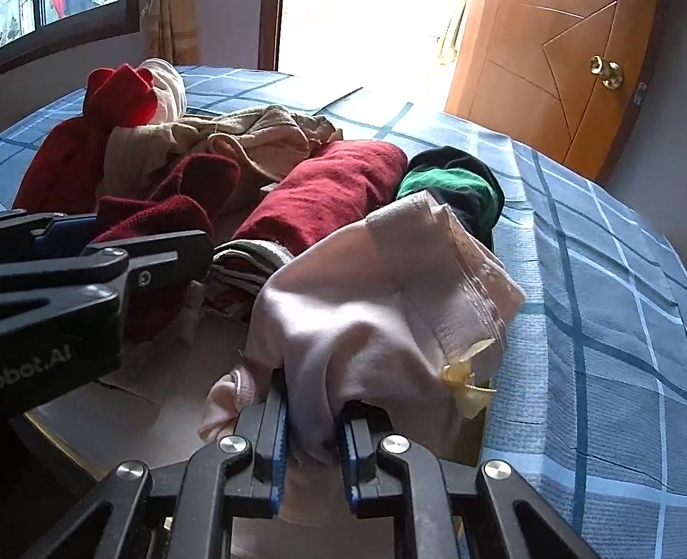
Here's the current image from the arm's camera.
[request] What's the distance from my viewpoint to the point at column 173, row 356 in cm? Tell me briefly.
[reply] The distance from the camera to the point at column 173, row 356 is 14.2 cm.
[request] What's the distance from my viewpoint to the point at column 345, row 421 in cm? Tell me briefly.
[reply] The distance from the camera to the point at column 345, row 421 is 8.6 cm.
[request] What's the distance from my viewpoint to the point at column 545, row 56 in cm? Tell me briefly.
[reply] The distance from the camera to the point at column 545, row 56 is 63.9 cm.
